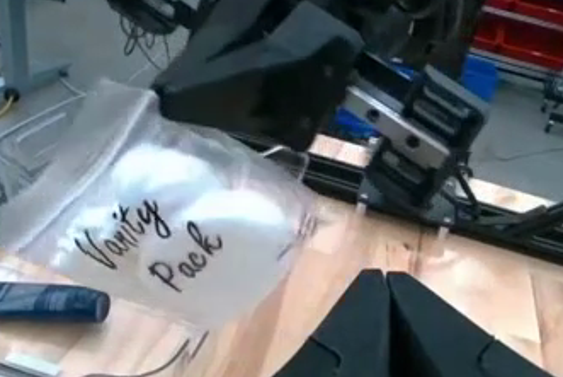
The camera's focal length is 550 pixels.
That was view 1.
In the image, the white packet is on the left.
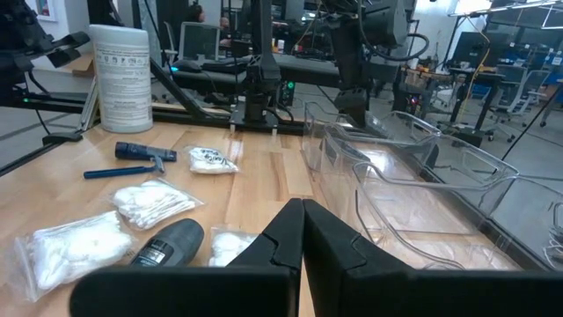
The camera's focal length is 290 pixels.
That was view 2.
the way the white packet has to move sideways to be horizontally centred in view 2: right.
